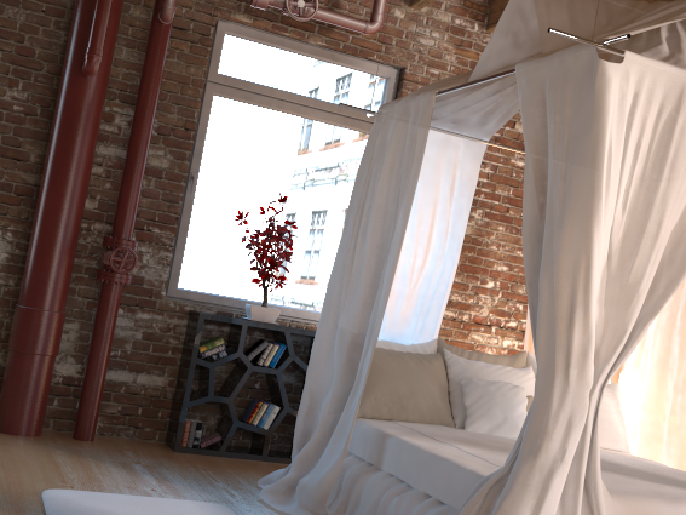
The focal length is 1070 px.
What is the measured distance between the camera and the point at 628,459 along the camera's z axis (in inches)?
215

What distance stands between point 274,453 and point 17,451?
66.6 inches

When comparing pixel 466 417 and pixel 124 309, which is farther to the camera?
pixel 124 309

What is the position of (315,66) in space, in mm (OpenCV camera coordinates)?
(-181, -1260, 7141)

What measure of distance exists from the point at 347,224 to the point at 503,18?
1415 mm

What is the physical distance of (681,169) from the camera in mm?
3800

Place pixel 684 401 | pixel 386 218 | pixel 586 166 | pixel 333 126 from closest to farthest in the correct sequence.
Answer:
pixel 586 166, pixel 386 218, pixel 684 401, pixel 333 126

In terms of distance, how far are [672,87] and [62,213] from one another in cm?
371

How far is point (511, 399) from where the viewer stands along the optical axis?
5.61 m

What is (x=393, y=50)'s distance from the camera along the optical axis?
7.22m

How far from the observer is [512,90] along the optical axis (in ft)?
18.6

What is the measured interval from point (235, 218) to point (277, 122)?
685 millimetres

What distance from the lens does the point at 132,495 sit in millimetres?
5049

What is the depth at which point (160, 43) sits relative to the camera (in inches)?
255

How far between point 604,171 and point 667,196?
0.30 meters

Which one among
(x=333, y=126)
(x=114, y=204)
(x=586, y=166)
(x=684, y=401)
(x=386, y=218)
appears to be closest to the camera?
(x=586, y=166)

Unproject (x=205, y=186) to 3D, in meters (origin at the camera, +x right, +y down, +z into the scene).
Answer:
(-0.87, -0.45, 6.92)

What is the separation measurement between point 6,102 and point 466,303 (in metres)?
3.21

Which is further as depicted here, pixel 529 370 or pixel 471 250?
pixel 471 250

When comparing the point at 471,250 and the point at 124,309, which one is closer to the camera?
the point at 124,309

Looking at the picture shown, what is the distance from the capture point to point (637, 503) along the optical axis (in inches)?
157

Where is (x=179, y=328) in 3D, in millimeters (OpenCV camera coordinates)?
(-1008, 448, 6786)

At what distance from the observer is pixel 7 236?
6.46m
